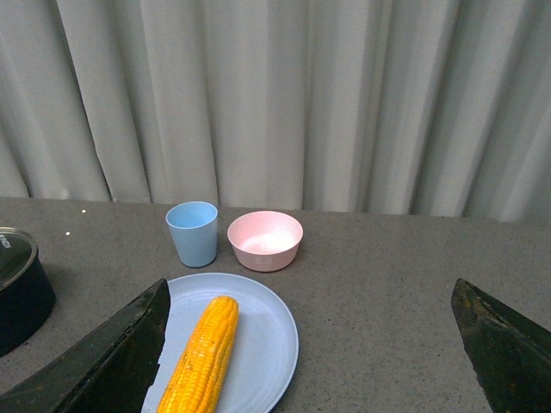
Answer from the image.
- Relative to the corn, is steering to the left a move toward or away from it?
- toward
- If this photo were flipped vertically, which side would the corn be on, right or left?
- left
